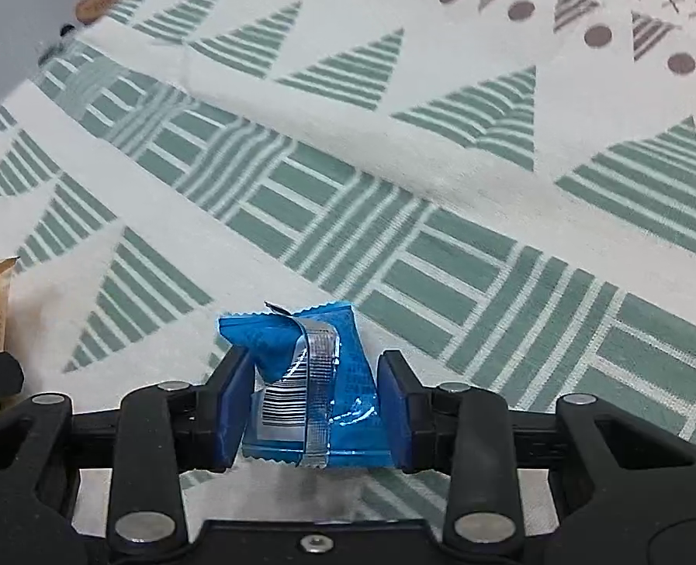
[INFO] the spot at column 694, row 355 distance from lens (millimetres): 163
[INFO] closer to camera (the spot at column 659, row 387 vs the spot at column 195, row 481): spot at column 659, row 387
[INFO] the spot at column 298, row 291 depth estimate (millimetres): 226
